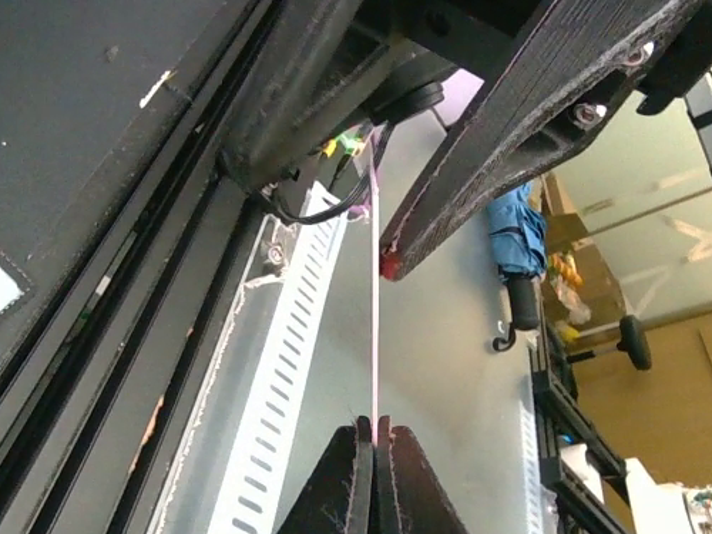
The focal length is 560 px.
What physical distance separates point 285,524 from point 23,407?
20.3cm

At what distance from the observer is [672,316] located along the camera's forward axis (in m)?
3.606

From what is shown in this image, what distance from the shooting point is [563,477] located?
0.613 m

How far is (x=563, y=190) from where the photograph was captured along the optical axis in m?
3.376

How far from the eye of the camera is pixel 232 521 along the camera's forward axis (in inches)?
10.78

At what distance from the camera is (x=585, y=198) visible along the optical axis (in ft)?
11.052

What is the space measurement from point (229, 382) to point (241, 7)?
310mm

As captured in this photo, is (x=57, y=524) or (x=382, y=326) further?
(x=382, y=326)

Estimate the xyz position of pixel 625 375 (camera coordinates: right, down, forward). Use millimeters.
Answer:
(1697, 680, 3465)

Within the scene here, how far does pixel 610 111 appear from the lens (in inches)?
5.11

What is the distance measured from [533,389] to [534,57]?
659mm

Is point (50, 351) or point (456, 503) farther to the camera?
point (456, 503)

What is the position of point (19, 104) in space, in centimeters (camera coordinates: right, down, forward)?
(-15.7, -7.6, 26.1)

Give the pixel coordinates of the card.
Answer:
(376, 312)

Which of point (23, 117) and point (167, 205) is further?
point (167, 205)

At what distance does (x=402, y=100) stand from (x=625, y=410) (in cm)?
343.4

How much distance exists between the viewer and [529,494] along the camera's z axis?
57.8 cm

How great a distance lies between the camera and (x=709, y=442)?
2.854 m
